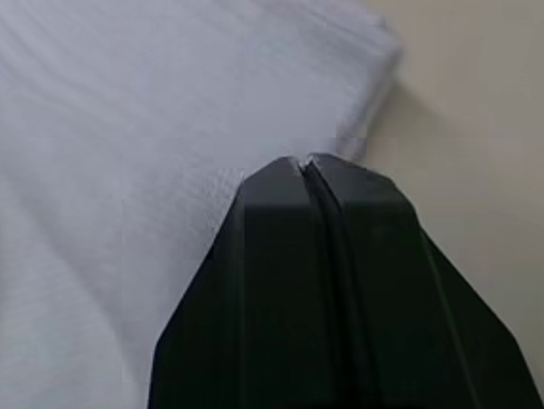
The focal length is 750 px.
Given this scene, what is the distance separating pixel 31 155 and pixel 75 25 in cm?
2.3

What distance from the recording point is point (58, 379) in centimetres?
9.3

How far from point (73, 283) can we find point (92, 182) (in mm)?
14

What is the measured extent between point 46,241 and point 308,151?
3.7cm

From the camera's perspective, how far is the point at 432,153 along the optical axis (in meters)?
0.107

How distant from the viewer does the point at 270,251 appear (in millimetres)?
70

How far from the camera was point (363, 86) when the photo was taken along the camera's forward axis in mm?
103

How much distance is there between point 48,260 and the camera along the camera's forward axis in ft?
0.322

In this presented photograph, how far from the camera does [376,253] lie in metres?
0.070

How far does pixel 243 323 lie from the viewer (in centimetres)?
6.4

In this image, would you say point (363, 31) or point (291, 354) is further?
point (363, 31)

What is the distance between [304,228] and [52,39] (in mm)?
61

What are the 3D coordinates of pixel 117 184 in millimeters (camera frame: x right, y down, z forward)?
(-21, -3, 101)

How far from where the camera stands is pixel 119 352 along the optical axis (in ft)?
0.307

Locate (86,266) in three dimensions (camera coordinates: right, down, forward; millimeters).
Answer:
(-24, 8, 97)

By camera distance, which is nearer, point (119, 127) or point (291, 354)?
point (291, 354)

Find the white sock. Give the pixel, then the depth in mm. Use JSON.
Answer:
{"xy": [14, 146], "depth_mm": 105}

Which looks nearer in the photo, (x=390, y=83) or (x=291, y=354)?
(x=291, y=354)
